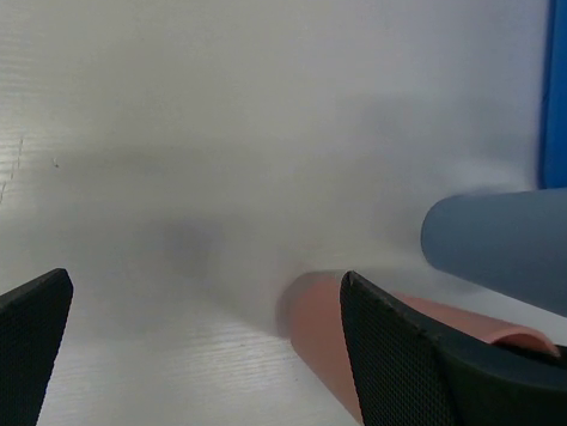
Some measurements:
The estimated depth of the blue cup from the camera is 10.8 inches.
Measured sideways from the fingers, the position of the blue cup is 7.4 inches to the right.
